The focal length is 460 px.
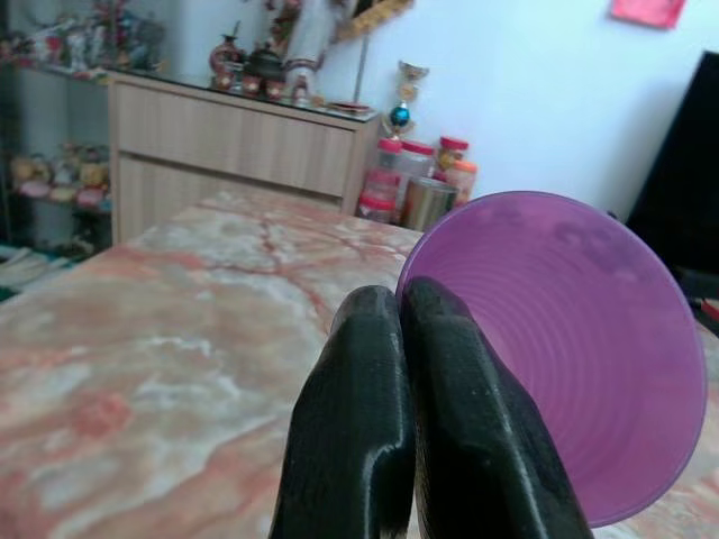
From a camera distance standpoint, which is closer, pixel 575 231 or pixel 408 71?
pixel 575 231

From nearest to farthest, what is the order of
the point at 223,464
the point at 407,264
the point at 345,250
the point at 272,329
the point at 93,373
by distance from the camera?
the point at 407,264
the point at 223,464
the point at 93,373
the point at 272,329
the point at 345,250

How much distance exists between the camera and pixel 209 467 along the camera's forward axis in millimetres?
302

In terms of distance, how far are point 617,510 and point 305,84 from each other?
128.1cm

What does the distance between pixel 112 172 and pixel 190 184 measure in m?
0.196

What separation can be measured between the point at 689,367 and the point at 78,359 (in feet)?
1.354

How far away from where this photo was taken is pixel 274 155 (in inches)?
41.00

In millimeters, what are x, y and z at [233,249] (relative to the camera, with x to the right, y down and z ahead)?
(-187, -22, 649)

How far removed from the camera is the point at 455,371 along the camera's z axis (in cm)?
6.5

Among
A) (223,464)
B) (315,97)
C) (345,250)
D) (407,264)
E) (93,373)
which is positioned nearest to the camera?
(407,264)

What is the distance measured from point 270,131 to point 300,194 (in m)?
0.155

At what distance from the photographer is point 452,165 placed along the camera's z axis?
1425 mm

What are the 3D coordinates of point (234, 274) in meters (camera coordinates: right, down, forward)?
(-0.164, 0.011, 0.574)

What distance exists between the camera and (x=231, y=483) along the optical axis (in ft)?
0.966

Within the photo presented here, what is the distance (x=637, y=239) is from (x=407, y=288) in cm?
6.5

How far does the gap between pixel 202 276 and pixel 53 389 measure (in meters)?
0.234

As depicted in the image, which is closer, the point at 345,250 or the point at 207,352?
the point at 207,352

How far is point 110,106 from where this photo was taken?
3.407ft

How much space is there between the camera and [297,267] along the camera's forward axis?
637 mm

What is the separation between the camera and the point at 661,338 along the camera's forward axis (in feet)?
0.388

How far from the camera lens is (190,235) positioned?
66.5 cm

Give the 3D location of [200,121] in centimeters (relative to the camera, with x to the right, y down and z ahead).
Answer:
(-37.1, -32.5, 102.8)
